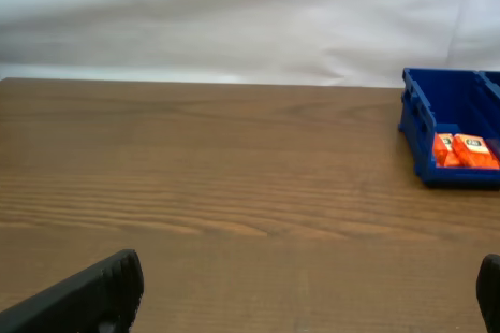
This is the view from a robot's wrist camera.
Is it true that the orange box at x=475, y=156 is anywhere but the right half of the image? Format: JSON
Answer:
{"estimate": "no"}
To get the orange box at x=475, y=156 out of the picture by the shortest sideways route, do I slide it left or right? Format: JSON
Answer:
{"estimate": "right"}
